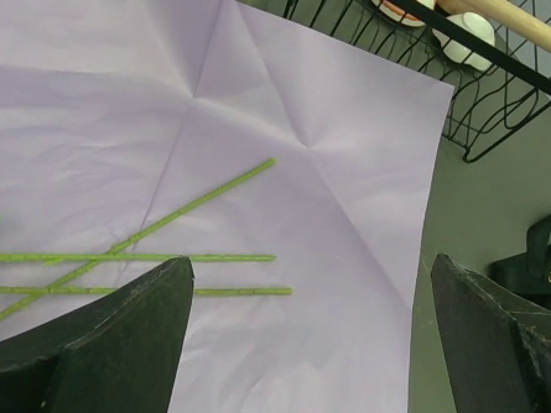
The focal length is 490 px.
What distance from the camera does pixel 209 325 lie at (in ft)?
1.304

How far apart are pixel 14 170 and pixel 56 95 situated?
0.085 meters

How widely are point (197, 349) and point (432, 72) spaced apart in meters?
0.499

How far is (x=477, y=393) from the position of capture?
106 millimetres

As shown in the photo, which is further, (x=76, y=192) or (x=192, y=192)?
(x=192, y=192)

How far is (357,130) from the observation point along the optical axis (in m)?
0.522

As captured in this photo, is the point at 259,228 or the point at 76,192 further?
the point at 259,228

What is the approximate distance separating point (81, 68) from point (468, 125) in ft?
1.530

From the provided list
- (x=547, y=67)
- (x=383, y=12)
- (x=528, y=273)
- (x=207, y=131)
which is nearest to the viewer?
(x=207, y=131)

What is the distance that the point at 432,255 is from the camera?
0.511 m

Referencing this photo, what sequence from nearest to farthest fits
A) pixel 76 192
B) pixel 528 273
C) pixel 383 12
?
pixel 76 192 → pixel 528 273 → pixel 383 12

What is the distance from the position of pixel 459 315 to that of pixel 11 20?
0.491 meters

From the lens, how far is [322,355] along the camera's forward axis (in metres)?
0.416

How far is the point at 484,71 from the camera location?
695 mm

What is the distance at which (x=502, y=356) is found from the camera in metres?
0.091

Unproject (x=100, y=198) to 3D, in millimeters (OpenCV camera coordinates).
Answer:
(-148, -7, 421)

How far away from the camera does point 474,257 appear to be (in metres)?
0.529

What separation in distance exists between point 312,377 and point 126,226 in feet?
0.660

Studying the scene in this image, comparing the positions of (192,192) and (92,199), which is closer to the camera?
(92,199)

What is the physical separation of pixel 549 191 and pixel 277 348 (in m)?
0.455

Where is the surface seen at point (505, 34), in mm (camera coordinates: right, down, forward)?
(393, -295, 796)

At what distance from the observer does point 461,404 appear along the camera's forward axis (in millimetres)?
118

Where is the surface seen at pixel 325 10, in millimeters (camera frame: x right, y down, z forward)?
(67, -263, 645)
